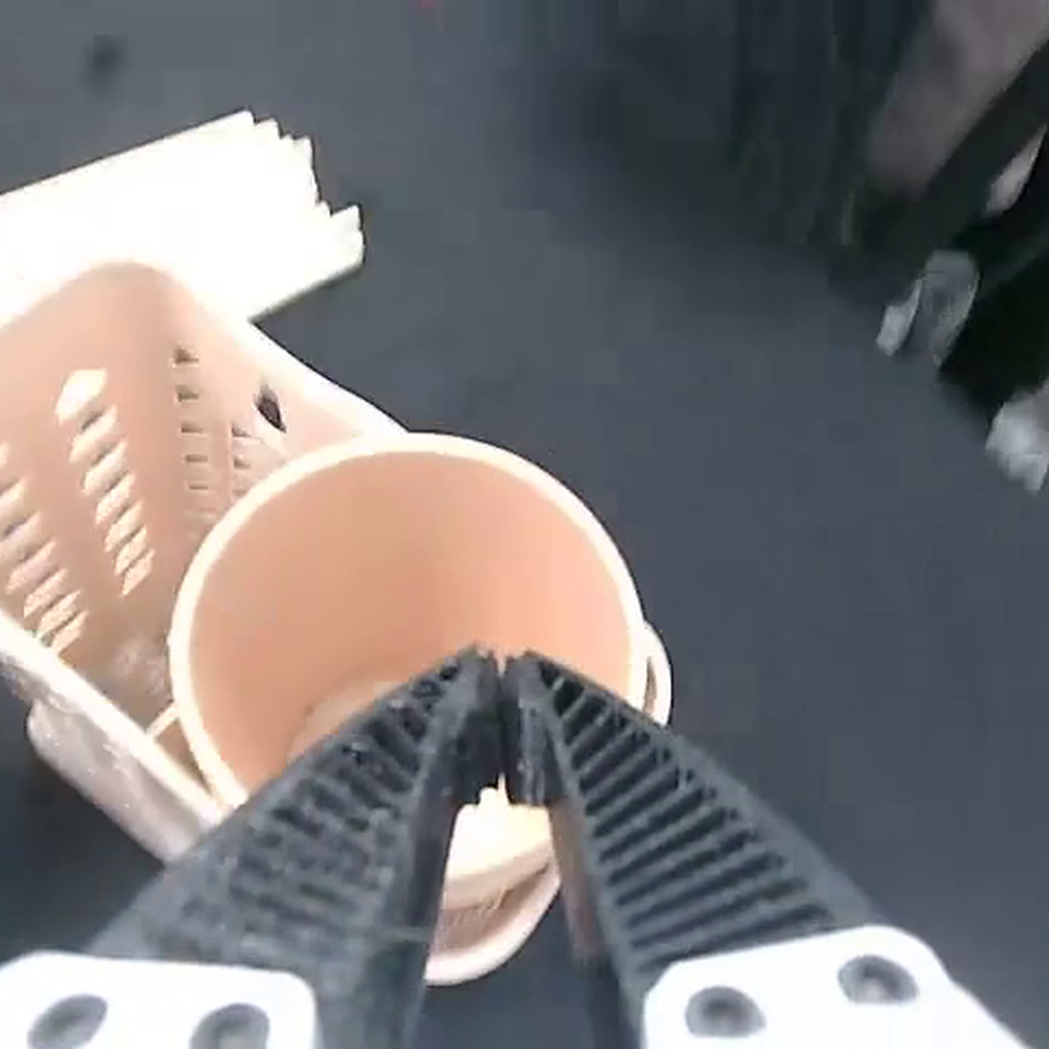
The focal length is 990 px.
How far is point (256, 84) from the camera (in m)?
0.440
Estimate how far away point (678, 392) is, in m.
0.420
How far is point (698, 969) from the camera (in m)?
0.078
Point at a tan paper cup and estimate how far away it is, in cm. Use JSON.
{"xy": [392, 551], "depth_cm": 22.1}
